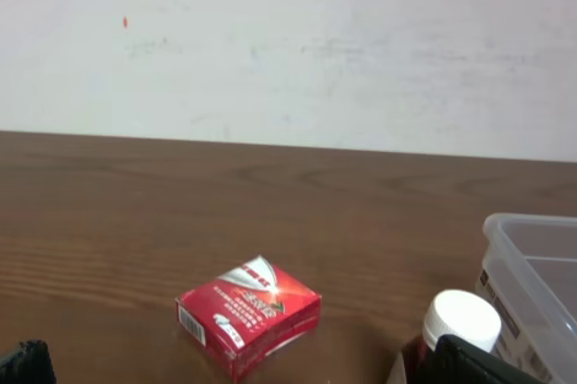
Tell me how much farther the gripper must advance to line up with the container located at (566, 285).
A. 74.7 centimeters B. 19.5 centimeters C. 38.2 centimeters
B.
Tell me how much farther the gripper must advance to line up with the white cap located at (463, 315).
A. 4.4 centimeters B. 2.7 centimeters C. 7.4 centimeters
C.
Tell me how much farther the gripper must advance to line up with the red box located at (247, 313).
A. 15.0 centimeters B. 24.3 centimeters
A.
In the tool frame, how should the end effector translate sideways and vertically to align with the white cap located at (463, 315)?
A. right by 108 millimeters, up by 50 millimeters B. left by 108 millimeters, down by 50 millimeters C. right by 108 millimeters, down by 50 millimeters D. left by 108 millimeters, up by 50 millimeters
C.
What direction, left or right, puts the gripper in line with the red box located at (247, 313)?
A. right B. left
A.
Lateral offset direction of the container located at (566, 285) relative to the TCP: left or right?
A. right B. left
A.
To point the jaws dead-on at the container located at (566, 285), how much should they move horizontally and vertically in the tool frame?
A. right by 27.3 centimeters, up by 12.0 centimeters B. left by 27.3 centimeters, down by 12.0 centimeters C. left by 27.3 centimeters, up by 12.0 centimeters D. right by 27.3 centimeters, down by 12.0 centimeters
D.
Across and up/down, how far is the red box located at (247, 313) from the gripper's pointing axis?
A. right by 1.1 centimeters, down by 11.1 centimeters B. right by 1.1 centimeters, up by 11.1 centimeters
A.
